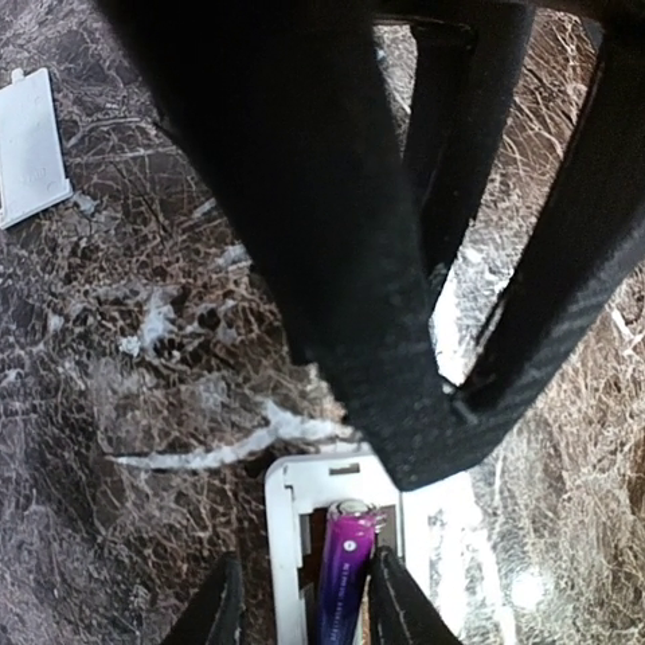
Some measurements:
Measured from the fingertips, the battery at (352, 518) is 2 cm away.
